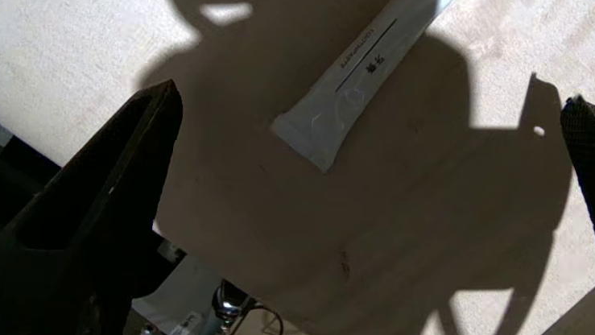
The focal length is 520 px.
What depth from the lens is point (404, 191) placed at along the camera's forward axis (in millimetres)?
154

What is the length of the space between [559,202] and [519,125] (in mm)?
30

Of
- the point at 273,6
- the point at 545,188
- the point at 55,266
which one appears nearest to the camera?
the point at 55,266

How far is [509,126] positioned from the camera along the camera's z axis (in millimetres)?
146

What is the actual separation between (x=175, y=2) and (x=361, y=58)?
0.050 metres

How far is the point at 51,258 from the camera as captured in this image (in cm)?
7.5

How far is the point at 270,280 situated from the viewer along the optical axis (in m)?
0.168

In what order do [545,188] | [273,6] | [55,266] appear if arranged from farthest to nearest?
[545,188] > [273,6] > [55,266]

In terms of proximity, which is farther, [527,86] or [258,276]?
[258,276]

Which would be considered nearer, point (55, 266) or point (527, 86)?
point (55, 266)

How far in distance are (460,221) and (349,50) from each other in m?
0.066

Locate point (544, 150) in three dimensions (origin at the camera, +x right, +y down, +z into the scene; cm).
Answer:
(7.3, -0.5, 14.9)

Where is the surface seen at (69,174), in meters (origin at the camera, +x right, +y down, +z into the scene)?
(-0.037, 0.001, 0.088)

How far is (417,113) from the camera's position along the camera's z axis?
0.145 m

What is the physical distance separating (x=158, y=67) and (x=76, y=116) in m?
0.028

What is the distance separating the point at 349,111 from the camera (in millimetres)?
136

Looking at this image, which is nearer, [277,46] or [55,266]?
[55,266]

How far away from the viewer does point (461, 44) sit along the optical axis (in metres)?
0.137

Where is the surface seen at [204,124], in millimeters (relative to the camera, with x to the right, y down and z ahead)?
(-25, -12, 146)

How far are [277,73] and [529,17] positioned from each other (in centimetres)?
7.0

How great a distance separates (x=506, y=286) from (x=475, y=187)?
3.8 cm

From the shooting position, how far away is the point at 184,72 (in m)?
0.140

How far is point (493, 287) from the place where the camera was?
0.549ft
